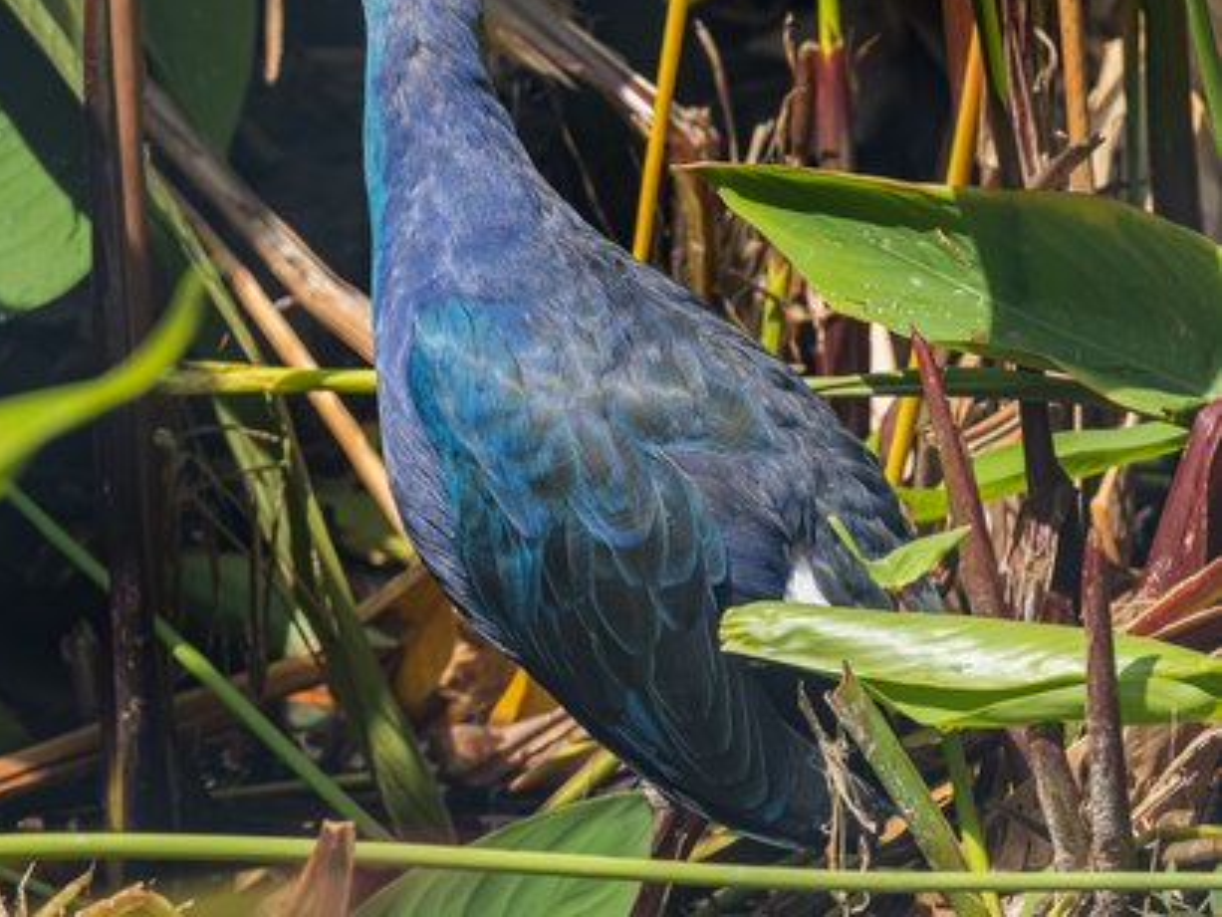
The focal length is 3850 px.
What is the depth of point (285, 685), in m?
1.453
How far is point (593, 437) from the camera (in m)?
1.287
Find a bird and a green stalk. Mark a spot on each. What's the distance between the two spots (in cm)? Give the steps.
Bird: at (572, 380), depth ≈ 129.4 cm
Green stalk: at (820, 380), depth ≈ 133.7 cm
Gap across the image ≈ 8.9 cm
Depth gap = 133.7 − 129.4 = 4.3 cm
Total distance = √(gap across the image² + depth gap²) = √(8.9² + 4.3²) = 9.9 cm
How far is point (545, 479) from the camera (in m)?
1.287
